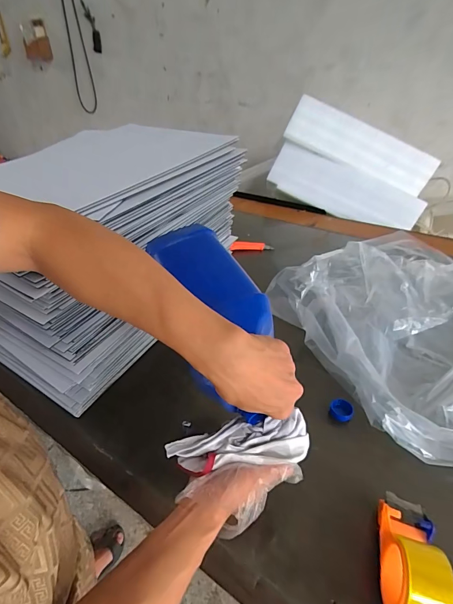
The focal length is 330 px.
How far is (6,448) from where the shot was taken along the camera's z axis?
0.277 meters

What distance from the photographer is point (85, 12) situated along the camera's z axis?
1796 mm

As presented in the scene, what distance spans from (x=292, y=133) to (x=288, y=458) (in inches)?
51.42

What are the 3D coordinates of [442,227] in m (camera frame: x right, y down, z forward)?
(1.024, -0.366, 1.792)

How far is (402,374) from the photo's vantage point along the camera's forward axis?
78.4cm

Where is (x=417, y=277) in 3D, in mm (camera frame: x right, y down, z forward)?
(502, -68, 988)

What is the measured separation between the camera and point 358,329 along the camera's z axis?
89.4cm

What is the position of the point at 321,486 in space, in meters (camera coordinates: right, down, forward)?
(0.152, 0.308, 0.586)

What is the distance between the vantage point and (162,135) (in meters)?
0.938

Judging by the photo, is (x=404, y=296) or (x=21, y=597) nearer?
(x=21, y=597)

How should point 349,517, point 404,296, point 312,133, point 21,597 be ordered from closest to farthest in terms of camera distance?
point 21,597, point 349,517, point 404,296, point 312,133

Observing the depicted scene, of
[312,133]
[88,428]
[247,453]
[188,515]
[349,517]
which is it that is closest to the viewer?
[188,515]

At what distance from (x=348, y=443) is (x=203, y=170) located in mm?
623

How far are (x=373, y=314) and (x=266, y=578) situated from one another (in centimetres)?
63.1

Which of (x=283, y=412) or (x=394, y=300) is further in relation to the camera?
(x=394, y=300)

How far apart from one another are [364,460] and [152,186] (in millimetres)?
625

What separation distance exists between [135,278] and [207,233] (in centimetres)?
22.2

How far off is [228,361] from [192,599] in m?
1.176

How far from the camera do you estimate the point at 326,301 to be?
91.0cm

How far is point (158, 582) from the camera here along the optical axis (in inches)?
12.37

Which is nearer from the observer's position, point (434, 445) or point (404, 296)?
point (434, 445)

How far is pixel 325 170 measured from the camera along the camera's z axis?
142.1 cm

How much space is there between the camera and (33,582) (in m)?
0.275
